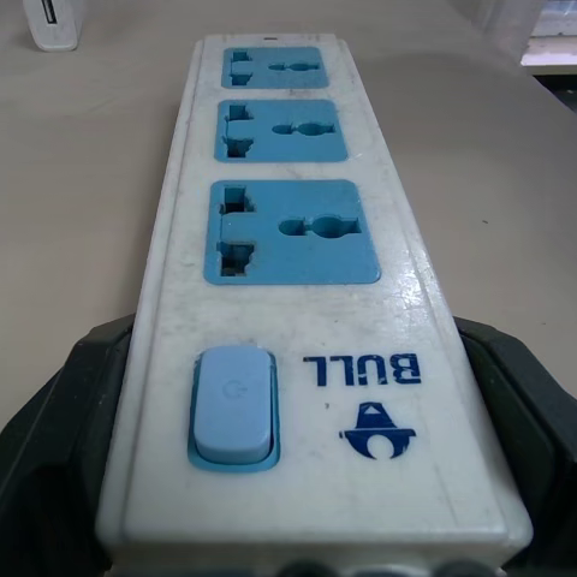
To reach the switch seen at (233, 381), the white charger seen at (54, 21) would have to move horizontally in the image, toward the right.
The white charger seen at (54, 21) sits, compared with the power strip seen at (303, 420), to the left in the photo.
The switch seen at (233, 381) is the target; the vertical direction the white charger seen at (54, 21) needs to travel in the image is down.
the switch seen at (233, 381) is the destination; in depth from the camera, the white charger seen at (54, 21) goes closer
Against the white charger seen at (54, 21), in depth from the camera, the power strip seen at (303, 420) is closer.
